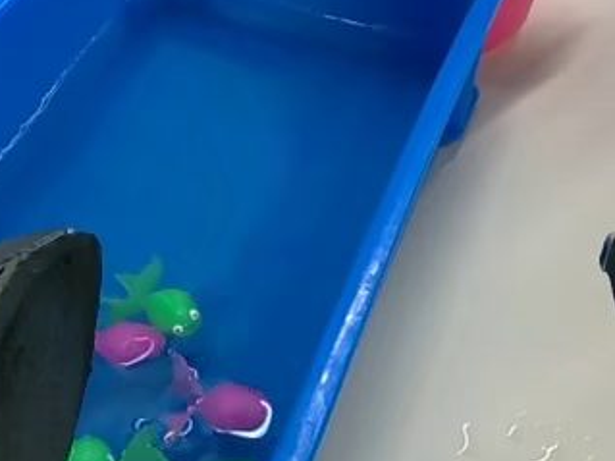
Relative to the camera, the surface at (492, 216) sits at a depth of 35.2 centimeters.
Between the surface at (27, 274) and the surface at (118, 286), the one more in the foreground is the surface at (27, 274).
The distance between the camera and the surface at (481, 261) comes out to 33.4 centimeters.
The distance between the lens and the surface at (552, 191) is 36.5 centimeters.
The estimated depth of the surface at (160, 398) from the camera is 26.7 centimeters.
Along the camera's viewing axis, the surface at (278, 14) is 41.8 centimeters out.
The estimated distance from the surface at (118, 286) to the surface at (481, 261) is 15.4 centimeters.
